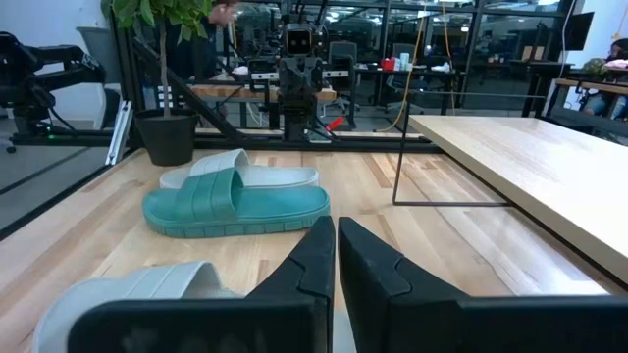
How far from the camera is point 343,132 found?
857 millimetres

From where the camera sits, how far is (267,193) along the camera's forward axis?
18.97 inches

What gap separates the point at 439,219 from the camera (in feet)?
1.608

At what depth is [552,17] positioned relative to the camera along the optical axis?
362.2 centimetres

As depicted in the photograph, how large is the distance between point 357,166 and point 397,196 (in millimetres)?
152

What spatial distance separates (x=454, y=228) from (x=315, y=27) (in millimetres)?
449

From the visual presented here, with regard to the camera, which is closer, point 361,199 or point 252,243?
point 252,243

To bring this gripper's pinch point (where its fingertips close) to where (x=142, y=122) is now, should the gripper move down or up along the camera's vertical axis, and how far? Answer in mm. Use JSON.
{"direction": "up", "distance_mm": 119}

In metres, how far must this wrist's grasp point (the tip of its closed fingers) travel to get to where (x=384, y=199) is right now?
0.451

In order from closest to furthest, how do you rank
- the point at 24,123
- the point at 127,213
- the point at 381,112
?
the point at 127,213 < the point at 24,123 < the point at 381,112

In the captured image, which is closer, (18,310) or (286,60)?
(18,310)

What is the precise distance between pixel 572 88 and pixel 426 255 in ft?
13.143

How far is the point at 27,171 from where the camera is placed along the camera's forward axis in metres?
0.600

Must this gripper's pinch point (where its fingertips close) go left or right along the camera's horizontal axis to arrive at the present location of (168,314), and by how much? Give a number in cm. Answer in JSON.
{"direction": "left", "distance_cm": 2.7}

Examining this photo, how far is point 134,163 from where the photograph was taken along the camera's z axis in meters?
0.659

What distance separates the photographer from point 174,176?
0.535 m

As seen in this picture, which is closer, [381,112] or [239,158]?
[239,158]

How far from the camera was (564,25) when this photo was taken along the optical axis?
3421 millimetres

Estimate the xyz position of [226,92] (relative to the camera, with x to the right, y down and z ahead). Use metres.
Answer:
(-0.478, -0.449, 1.746)

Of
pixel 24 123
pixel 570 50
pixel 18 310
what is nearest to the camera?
pixel 18 310

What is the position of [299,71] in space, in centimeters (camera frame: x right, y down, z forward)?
(-2.5, -19.1, 59.0)

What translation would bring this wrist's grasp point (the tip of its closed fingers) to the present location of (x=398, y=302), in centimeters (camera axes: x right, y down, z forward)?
(0.4, 0.4, -5.3)

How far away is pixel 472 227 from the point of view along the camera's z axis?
0.470 metres

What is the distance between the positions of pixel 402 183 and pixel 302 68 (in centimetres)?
28.7

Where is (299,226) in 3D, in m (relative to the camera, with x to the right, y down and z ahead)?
(-0.019, 0.070, 0.436)

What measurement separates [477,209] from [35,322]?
0.580 m

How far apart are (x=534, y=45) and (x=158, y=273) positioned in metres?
4.667
